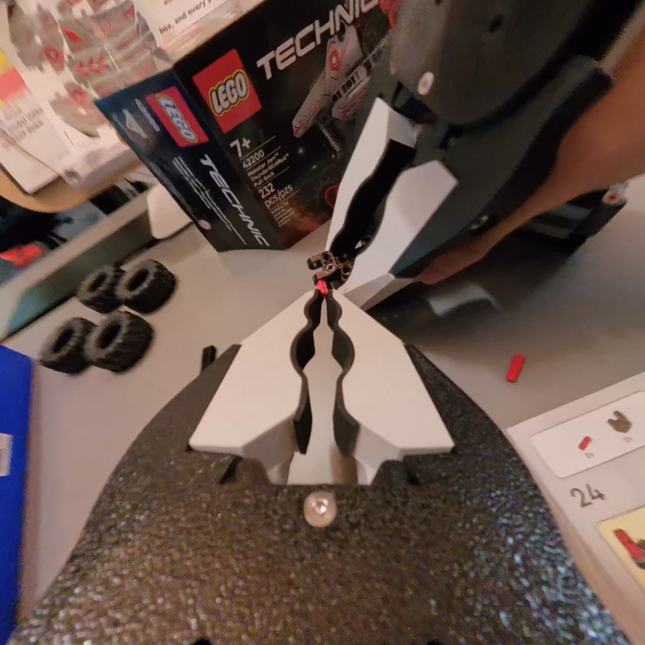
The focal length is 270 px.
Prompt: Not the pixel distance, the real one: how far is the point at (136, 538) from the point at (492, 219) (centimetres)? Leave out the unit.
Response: 11.8

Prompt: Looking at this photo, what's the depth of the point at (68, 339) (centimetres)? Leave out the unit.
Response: 28.1

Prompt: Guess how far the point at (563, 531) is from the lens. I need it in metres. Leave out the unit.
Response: 0.106

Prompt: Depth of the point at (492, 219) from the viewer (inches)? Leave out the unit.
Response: 3.4

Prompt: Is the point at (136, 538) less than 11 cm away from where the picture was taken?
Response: Yep

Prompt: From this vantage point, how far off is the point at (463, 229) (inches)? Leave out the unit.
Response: 3.3

